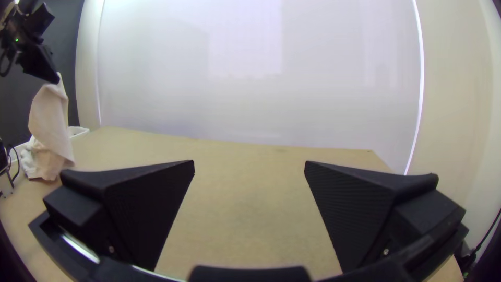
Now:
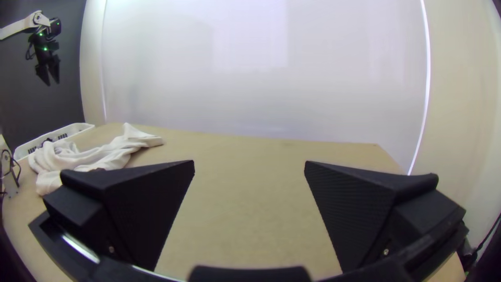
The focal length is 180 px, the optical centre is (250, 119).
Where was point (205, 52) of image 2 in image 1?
[201, 57]
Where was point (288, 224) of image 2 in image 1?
[285, 227]
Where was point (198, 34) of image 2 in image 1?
[195, 39]
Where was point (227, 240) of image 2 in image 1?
[225, 243]
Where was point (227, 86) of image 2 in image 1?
[222, 91]
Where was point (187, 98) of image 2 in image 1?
[182, 103]
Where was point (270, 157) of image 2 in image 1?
[266, 162]
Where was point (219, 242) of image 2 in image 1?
[218, 244]
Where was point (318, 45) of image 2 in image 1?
[313, 52]
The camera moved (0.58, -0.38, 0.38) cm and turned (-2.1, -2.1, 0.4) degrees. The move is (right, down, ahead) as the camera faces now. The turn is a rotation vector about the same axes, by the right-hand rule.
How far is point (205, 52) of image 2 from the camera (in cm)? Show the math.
Match in image 1: (201, 57)
Lens distortion: too large to triangulate
Depth ≈ 68.9 cm
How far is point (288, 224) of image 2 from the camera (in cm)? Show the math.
Match in image 1: (285, 227)
Lens distortion: too large to triangulate
Depth ≈ 22.4 cm
